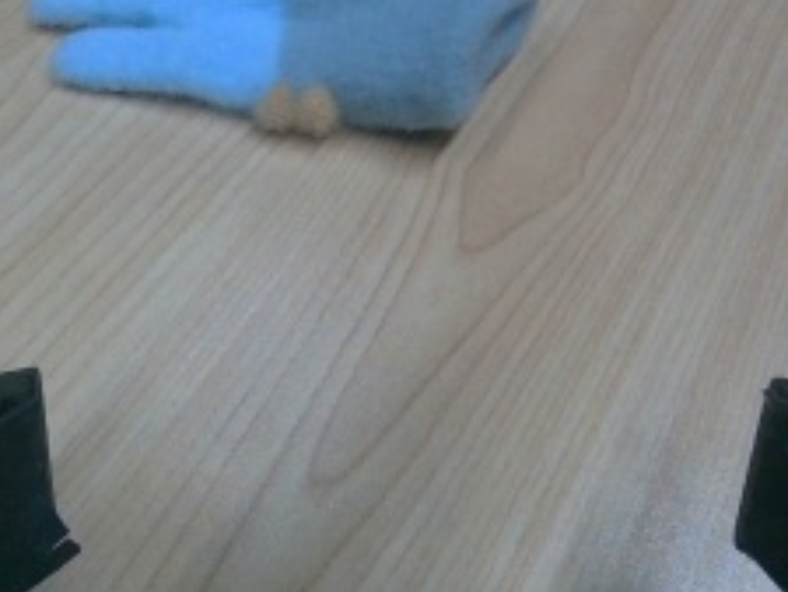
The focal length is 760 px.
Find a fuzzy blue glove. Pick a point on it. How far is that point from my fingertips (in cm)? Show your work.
Where the fingertips would meet: at (390, 432), depth ≈ 11.4 cm
Fuzzy blue glove: at (313, 43), depth ≈ 17.0 cm
Forward = object depth − fingertip depth = 17.0 − 11.4 = 5.6 cm
Right of the fingertips ≈ -1.2 cm
Down from the fingertips ≈ -8.3 cm
Distance = √(forward² + right² + down²) = √(5.6² + (-1.2)² + (-8.3)²) = 10.1 cm
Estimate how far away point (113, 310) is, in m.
0.146
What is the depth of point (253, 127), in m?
0.175
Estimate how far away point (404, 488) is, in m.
0.123
